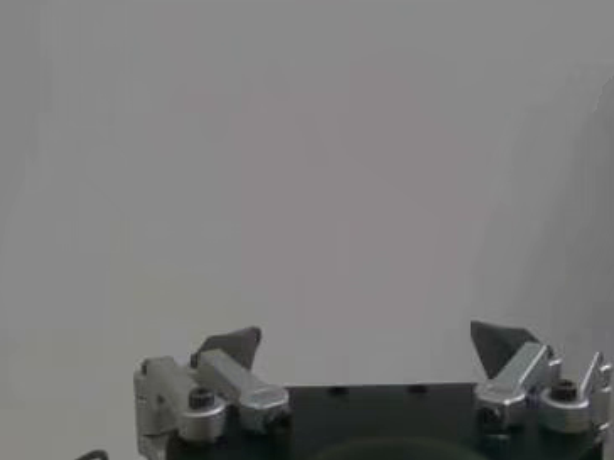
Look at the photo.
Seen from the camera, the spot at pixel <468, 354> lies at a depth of 61cm.
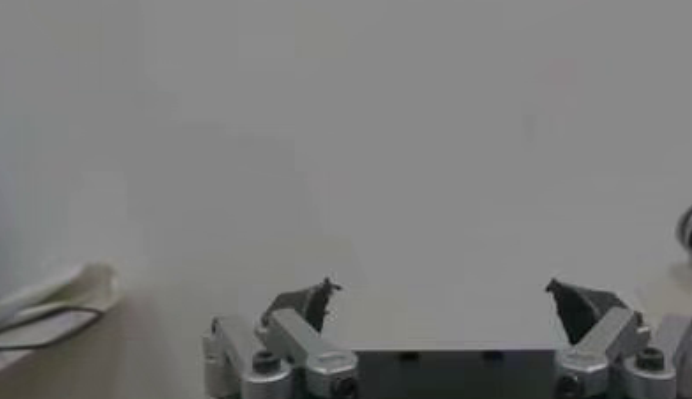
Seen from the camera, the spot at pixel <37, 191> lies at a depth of 81cm.
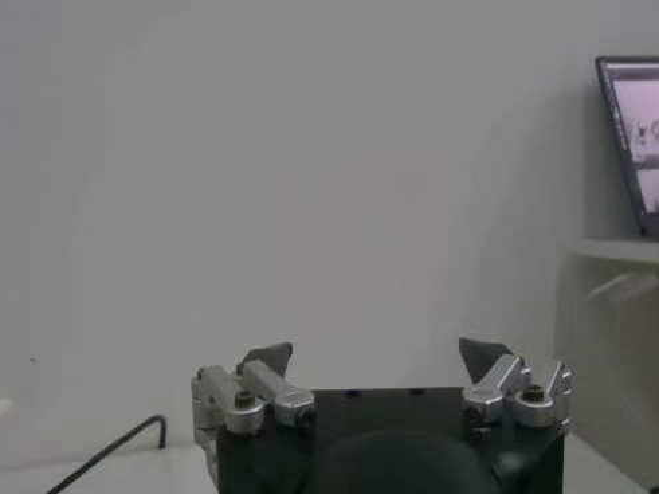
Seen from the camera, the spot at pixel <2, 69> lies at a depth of 54cm.
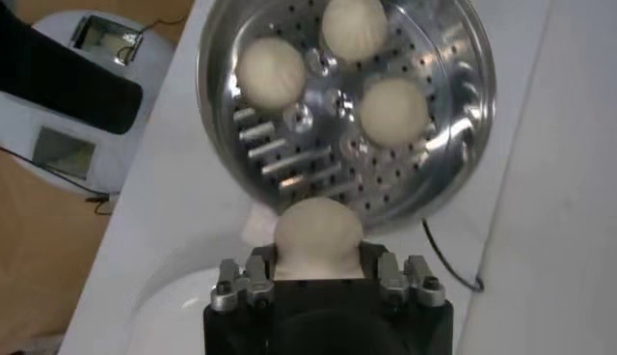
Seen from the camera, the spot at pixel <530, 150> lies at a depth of 52cm.
